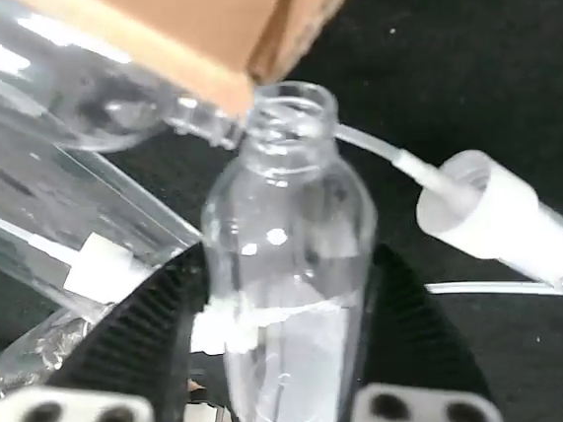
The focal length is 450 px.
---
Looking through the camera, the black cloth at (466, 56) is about 101 millimetres away.
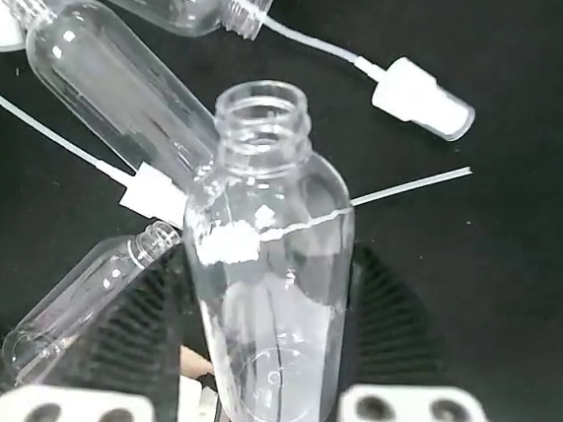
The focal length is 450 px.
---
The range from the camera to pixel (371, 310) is 106 millimetres.
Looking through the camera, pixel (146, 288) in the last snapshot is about 113 millimetres away.
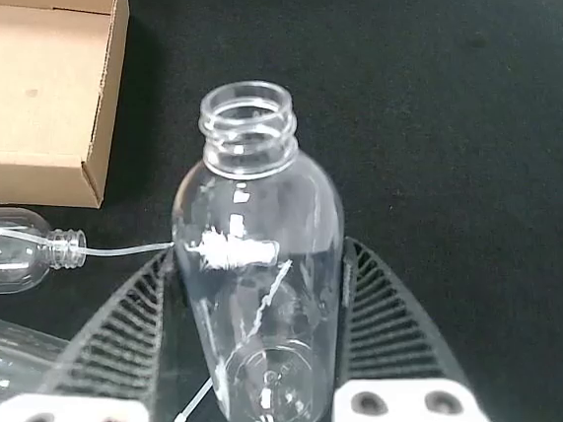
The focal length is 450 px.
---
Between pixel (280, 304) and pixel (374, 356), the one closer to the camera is pixel (374, 356).
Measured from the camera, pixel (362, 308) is 107 millimetres away.
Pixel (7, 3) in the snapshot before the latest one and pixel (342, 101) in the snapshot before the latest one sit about 151 millimetres from each other.
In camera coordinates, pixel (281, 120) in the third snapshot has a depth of 104 millimetres.
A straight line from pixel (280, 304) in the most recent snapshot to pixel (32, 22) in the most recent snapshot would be 302 millimetres long.
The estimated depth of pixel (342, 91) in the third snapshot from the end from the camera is 111 millimetres.
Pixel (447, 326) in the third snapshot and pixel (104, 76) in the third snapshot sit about 237 millimetres from each other.
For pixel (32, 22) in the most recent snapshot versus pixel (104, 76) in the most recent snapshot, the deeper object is pixel (32, 22) in the most recent snapshot.
